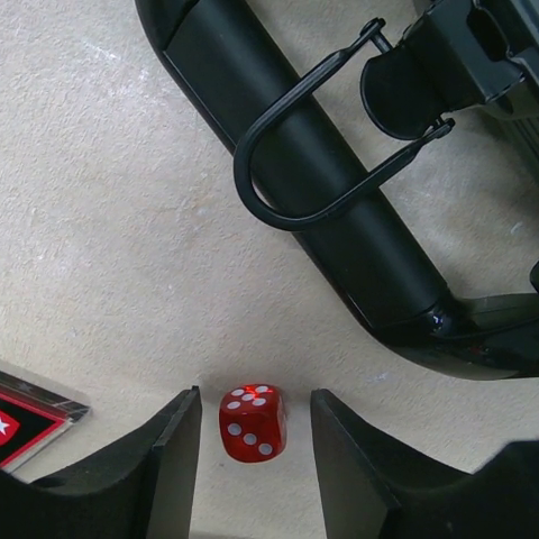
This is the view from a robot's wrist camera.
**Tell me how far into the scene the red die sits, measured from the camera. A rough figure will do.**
Estimated at 14 cm.

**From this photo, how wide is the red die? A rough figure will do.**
2 cm or so.

